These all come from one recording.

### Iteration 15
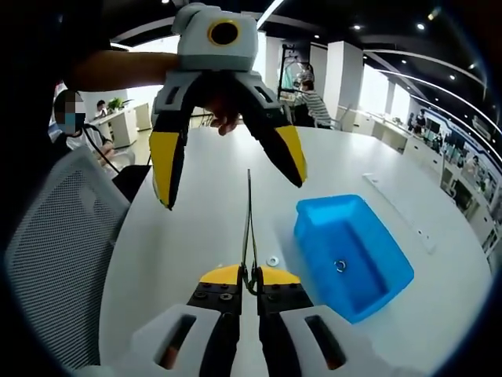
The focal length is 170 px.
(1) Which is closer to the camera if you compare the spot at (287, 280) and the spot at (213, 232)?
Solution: the spot at (287, 280)
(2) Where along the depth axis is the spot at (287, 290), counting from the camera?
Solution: 0.074 metres

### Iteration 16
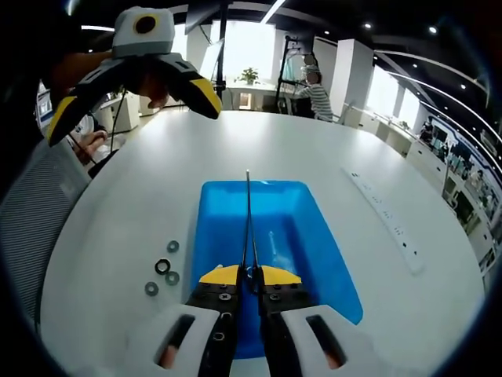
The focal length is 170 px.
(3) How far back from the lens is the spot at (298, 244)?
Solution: 0.183 metres
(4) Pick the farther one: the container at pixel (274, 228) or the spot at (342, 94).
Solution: the spot at (342, 94)
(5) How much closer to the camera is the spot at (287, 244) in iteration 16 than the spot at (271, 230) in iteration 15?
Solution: 0.056 metres
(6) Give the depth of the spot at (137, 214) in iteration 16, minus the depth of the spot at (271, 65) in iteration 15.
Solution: -2.865 metres
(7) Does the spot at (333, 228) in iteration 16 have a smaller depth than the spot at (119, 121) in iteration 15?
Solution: yes
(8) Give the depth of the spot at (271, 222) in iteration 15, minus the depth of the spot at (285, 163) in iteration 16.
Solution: -0.081 metres
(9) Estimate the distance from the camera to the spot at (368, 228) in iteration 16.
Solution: 0.213 metres
